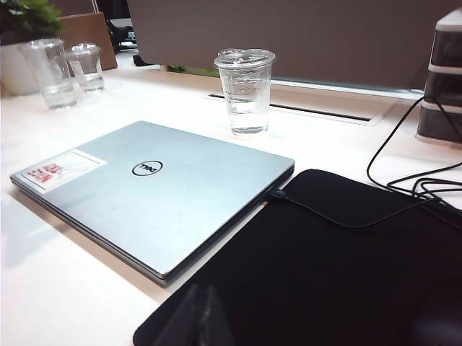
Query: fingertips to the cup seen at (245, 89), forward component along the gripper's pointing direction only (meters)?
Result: Roughly 0.428 meters ahead of the tips.
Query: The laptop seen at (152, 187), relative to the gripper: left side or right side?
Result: left
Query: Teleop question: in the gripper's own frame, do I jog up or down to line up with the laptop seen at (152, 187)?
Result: It's down in the gripper's frame.
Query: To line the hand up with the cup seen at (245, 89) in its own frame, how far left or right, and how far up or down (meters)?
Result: It's 0.016 meters right and 0.072 meters down.
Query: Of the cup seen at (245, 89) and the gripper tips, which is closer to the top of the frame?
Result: The cup seen at (245, 89) is nearer the top of the frame than the gripper tips.
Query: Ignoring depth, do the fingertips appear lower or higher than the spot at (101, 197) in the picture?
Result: In the picture, the fingertips appear lower than the spot at (101, 197).
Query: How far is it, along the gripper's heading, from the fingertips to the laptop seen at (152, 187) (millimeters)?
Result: I'd say 261 millimeters.
